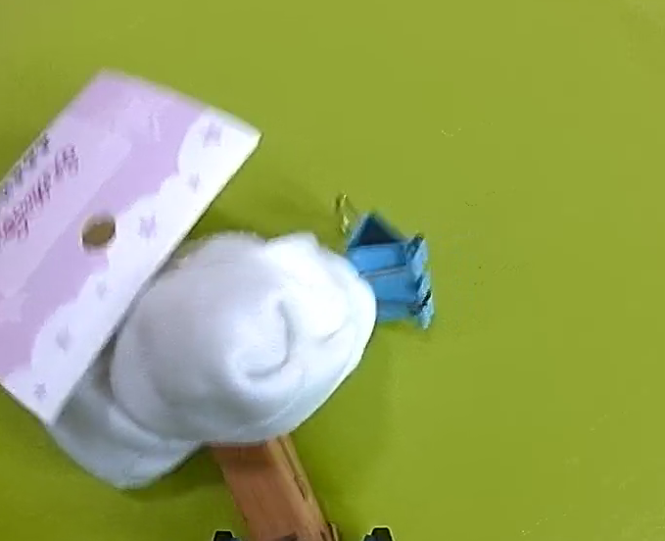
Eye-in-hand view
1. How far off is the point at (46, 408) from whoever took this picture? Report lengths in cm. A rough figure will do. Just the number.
9
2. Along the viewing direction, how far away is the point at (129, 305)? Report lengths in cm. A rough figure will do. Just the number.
10
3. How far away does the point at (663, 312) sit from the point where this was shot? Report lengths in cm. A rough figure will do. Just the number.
15
